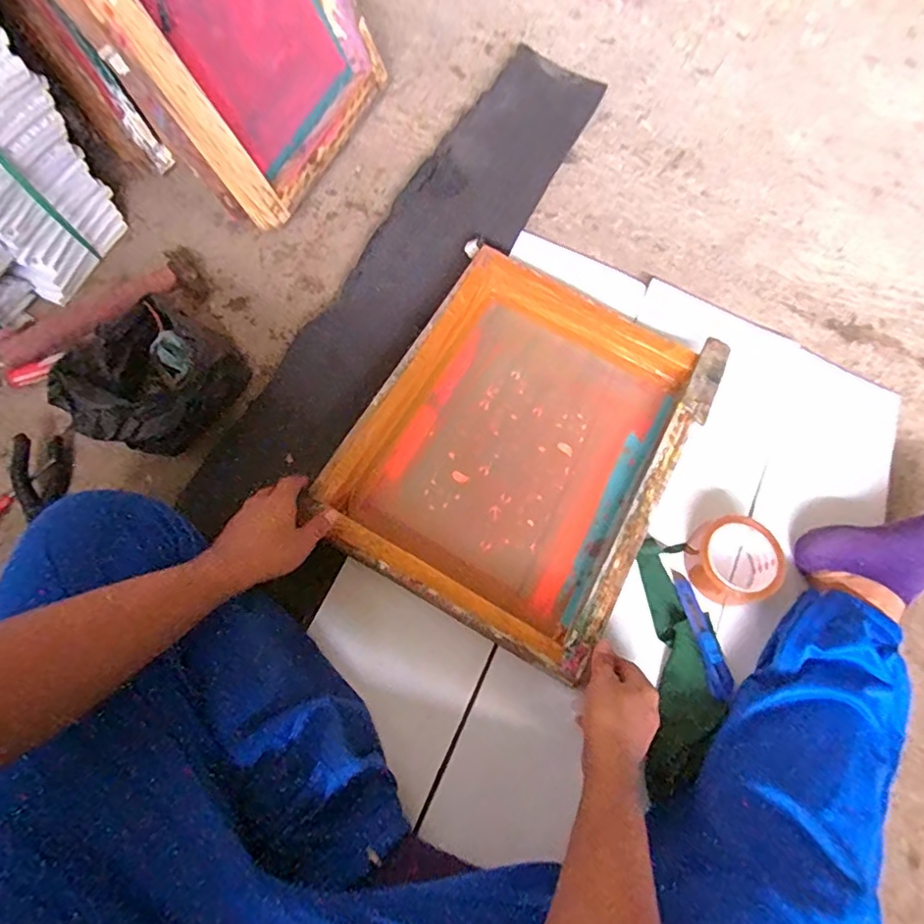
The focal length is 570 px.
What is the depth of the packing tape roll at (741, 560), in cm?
68.3
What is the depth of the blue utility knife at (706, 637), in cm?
66.9
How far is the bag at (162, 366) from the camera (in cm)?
68.9
